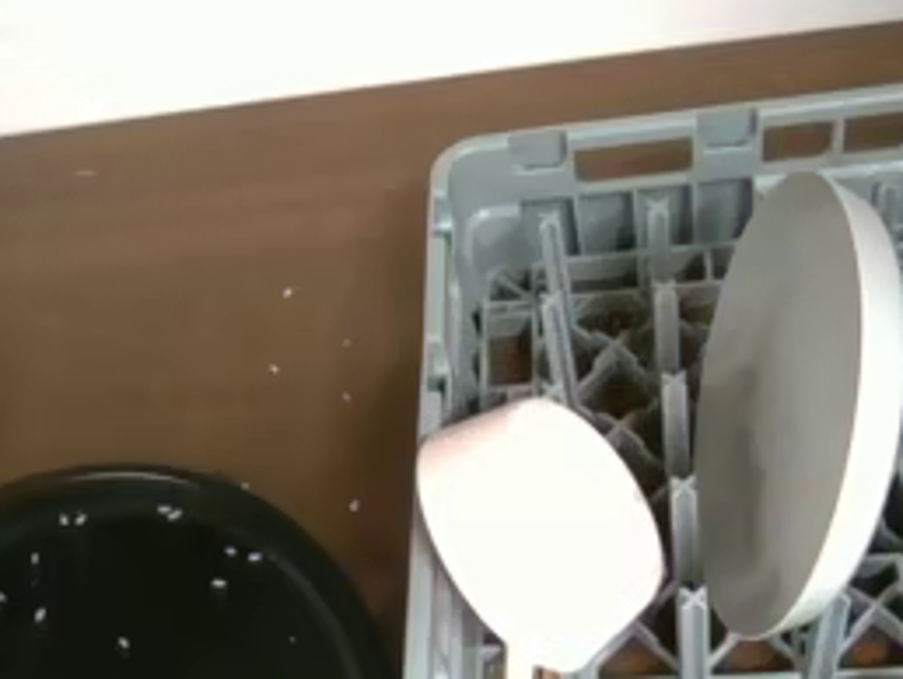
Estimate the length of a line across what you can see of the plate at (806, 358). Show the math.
Real span ≈ 16.7 cm
Opposite edges: (775, 631), (825, 179)
Span in pixels = √((825 − 775)² + (631 − 179)²) = 455 px
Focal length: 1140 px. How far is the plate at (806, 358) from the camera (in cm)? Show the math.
Distance = focal length × real span ÷ span in pixels = 1140 × 16.7 ÷ 455 = 41.8 cm
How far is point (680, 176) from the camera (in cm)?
60.3
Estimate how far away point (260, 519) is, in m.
0.59
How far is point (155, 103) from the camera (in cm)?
81.8
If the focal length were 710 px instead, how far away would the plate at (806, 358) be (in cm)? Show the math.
Distance = focal length × real span ÷ span in pixels = 710 × 16.7 ÷ 455 = 26.1 cm
